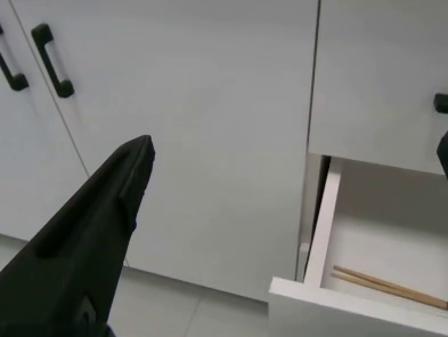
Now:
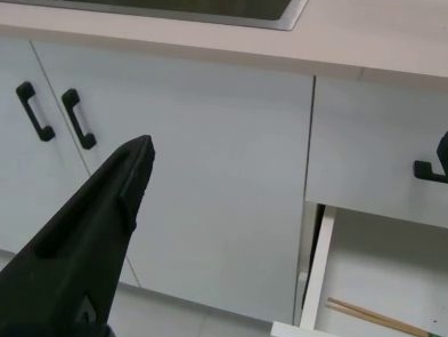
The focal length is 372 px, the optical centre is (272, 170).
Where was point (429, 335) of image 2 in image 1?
[447, 305]
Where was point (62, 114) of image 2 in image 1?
[33, 55]
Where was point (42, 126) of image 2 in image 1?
[13, 73]
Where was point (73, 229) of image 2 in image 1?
on the gripper
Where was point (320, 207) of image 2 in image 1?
[325, 162]
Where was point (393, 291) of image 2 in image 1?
[407, 260]
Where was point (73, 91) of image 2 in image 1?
[44, 27]
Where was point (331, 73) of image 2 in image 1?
out of view
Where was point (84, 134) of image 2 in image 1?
[60, 80]
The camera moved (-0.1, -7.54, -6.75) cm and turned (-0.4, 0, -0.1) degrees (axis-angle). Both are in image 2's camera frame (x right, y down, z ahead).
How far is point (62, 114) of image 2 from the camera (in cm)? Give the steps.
Same point in image 1: (33, 55)
Lens distortion: small
Without the rotation = (33, 55) rotated by (0.4, 0, 0.1) degrees = (33, 52)
Parallax in y = 52 - 114 = -62 px
Pixels from centre = 52 - 170 = -118 px
Depth = (focal length * move down - pixels from centre * move ahead) / parallax = (372 * (-7.54) - (-118) * (-6.75)) / (-62) = (-2804.88 - 796.5) / (-62) = -3601.38 / (-62) = 58.1 cm
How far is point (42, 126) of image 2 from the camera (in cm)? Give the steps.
Same point in image 1: (13, 73)
Lens distortion: small
Without the rotation = (13, 73) rotated by (0.4, 0, 0.1) degrees = (13, 70)
Parallax in y = 70 - 126 = -56 px
Pixels from centre = 70 - 170 = -100 px
Depth = (focal length * move down - pixels from centre * move ahead) / parallax = (372 * (-7.54) - (-100) * (-6.75)) / (-56) = (-2804.88 - 675) / (-56) = -3479.88 / (-56) = 62.1 cm
